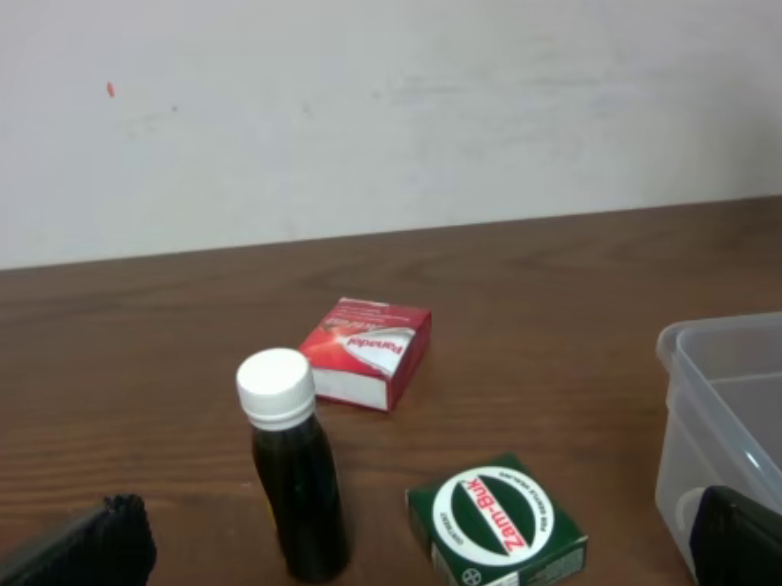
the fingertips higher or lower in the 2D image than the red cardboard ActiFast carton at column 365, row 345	Lower.
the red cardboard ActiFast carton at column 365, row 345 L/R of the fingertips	Left.
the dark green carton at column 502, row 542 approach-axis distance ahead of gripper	111 millimeters.
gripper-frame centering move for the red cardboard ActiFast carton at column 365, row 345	Left 28 millimeters, then down 109 millimeters.
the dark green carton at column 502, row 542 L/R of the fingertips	Right.
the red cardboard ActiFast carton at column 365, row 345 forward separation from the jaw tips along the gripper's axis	258 millimeters.
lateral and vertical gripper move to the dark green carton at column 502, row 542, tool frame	Right 42 millimeters, then down 127 millimeters.
